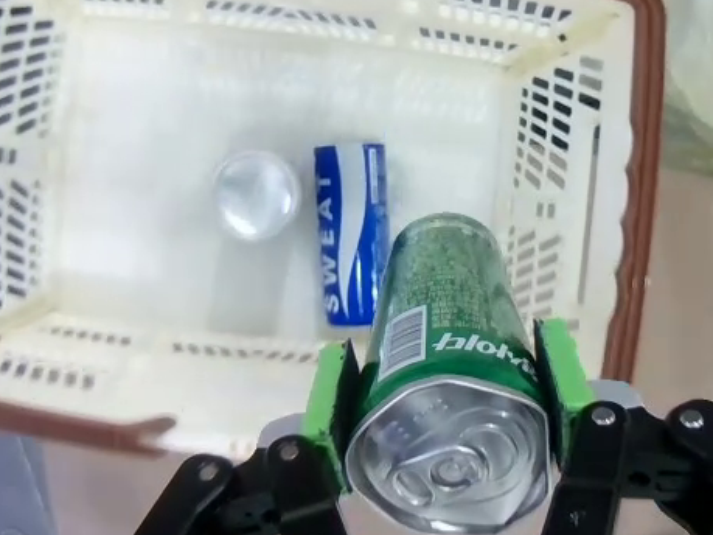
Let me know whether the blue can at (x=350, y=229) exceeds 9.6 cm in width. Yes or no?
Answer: No
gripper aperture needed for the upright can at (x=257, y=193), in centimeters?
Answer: 6.3 cm
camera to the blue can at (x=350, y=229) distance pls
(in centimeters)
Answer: 39.1 cm
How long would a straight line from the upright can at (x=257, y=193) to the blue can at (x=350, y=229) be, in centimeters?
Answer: 7.4 cm
